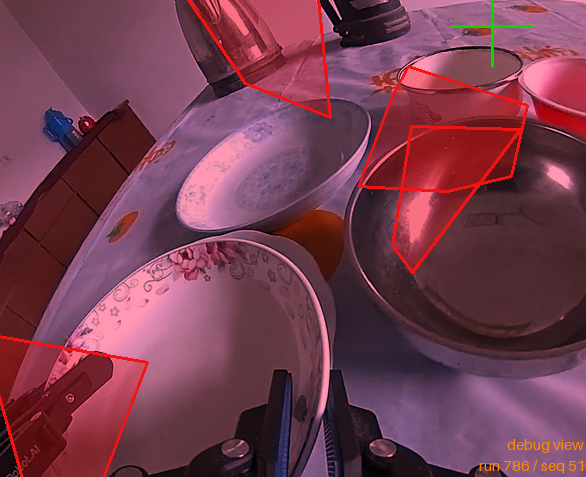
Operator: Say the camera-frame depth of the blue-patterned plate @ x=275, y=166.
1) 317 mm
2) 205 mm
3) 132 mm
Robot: 1)
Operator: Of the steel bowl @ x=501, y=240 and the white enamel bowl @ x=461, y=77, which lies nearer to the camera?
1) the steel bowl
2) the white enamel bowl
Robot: 1)
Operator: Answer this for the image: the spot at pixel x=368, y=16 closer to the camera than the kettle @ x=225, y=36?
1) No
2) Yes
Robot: 2)
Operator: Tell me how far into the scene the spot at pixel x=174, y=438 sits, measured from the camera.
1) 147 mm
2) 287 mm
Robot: 1)
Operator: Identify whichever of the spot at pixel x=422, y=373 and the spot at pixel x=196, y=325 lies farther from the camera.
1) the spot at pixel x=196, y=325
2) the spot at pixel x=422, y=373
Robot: 1)
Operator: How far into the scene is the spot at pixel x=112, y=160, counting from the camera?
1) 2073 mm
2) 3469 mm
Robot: 1)
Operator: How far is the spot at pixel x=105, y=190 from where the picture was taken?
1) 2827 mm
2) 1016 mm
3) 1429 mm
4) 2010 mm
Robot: 4)
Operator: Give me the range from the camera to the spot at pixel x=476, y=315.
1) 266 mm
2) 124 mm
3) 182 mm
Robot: 2)
